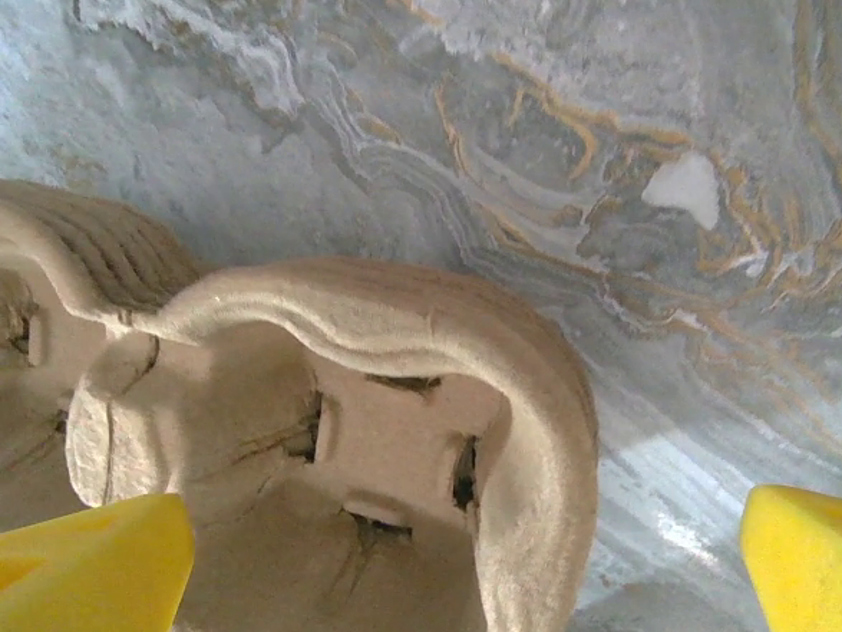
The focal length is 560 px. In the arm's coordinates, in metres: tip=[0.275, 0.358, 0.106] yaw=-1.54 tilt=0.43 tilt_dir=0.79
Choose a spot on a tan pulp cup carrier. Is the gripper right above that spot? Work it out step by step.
Tan pulp cup carrier: at (370, 430)
Where the gripper would land: (548, 380)
Offset right in the image ≈ -0.042 m
Offset up in the image ≈ -0.007 m
Image right, in the arm's axes = (cos(yaw), sin(yaw)) = (cos(-1.54), sin(-1.54)) = (0.031, -1.000)
Image up, in the arm's axes = (-sin(yaw), cos(yaw)) = (1.000, 0.031)
Move = offset right × image right + offset up × image up = -0.042 × (0.031, -1.000) + (-0.007) × (1.000, 0.031) = (-0.008, 0.042) m
New position = tip + move = (0.275, 0.358) + (-0.008, 0.042) = (0.267, 0.400) m
Distance to move = √((-0.008)² + 0.042²) = 0.043 m
Lined up (within 0.02 m)? 0.043 ≥ 0.02, so no
